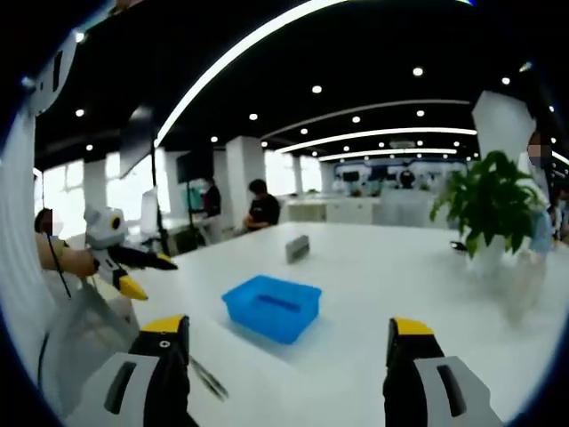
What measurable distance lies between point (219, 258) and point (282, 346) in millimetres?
545

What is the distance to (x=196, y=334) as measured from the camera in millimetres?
288

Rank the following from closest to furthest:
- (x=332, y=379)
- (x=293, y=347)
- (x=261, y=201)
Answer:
(x=332, y=379) < (x=293, y=347) < (x=261, y=201)

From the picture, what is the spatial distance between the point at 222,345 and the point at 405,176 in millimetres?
5537

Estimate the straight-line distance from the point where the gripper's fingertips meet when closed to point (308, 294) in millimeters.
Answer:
245

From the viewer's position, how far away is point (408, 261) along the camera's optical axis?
512mm

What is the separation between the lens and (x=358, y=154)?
5.072m

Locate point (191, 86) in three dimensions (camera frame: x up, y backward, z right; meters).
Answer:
(1.699, -1.589, -1.162)

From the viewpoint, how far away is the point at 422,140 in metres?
3.908

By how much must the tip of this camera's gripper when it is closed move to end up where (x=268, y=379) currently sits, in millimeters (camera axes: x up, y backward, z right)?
(-151, -73, -31)

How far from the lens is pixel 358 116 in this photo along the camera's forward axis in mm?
3651

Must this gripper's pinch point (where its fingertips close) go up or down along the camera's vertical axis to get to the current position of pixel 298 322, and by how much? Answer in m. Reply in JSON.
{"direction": "down", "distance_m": 0.090}

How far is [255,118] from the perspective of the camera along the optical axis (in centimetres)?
353.2

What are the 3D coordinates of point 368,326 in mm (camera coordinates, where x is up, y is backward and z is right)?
(-180, -286, 147)

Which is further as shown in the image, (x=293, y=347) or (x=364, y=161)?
(x=364, y=161)

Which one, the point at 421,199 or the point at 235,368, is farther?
the point at 421,199

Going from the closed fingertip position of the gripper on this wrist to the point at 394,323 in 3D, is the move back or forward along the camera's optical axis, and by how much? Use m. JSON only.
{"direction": "back", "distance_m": 0.037}

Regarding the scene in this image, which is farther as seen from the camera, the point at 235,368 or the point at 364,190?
the point at 364,190

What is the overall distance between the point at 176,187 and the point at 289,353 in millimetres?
4555

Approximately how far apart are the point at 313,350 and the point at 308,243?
468 millimetres

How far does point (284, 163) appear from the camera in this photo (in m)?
5.486

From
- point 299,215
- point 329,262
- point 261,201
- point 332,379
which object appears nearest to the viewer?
point 332,379

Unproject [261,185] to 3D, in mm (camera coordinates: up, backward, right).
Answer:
(492, -2195, -305)

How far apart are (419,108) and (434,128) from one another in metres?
0.932

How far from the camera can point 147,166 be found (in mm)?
3135

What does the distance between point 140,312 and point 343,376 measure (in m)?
0.471

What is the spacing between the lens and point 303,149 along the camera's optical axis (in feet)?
17.697
